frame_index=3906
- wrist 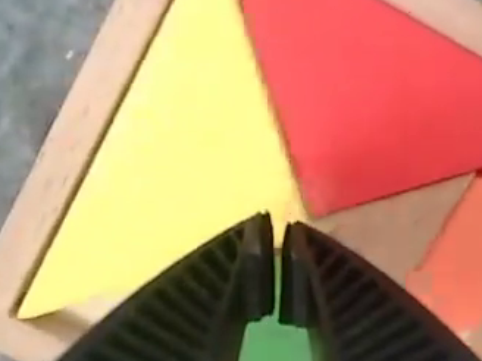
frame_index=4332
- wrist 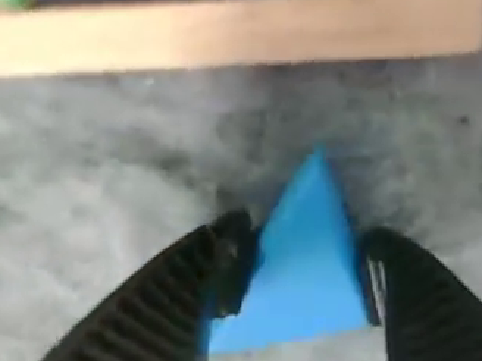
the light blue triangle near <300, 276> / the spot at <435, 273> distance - 0.9 in
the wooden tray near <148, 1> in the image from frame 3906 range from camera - 5.7 in
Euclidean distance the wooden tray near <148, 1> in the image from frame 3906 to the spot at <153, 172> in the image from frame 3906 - 1.5 in
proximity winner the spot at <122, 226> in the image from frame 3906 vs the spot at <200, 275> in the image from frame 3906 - the spot at <200, 275> in the image from frame 3906
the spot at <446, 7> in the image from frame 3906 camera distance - 5.7 in
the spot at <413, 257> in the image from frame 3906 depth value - 6.2 in
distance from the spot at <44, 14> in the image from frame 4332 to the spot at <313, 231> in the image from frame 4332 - 2.1 in
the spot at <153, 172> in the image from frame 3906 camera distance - 6.1 in
